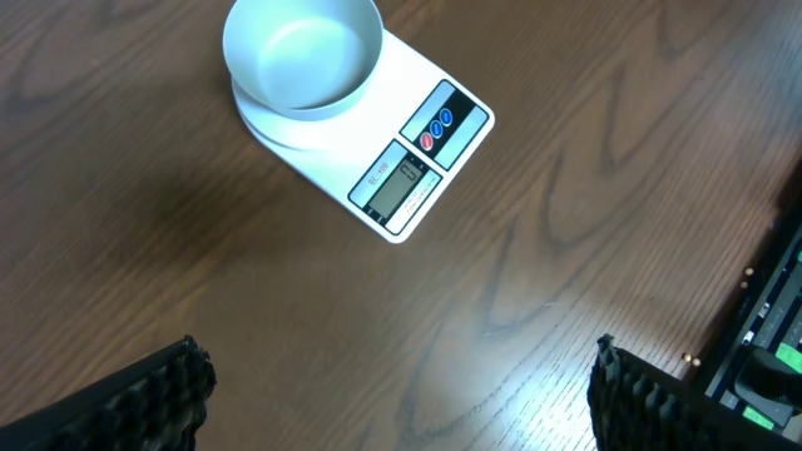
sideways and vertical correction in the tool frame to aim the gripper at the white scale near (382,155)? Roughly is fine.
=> 2 centimetres to the left, then 3 centimetres down.
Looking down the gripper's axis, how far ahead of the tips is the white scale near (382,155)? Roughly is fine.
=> 27 centimetres.
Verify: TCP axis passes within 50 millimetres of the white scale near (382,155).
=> Yep.
